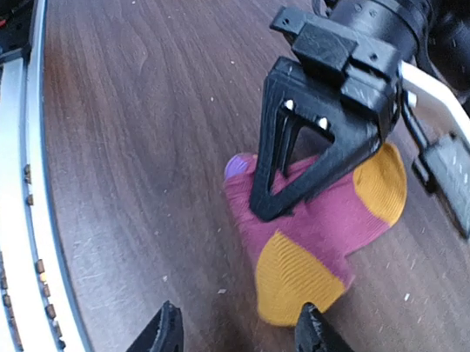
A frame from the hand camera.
Based on this wrist cam shot, is the half-rolled magenta sock located at column 298, row 252 left of where the TCP is now?
no
Still short of the half-rolled magenta sock located at column 298, row 252 after the jaws advance 10 cm straight ahead?
no
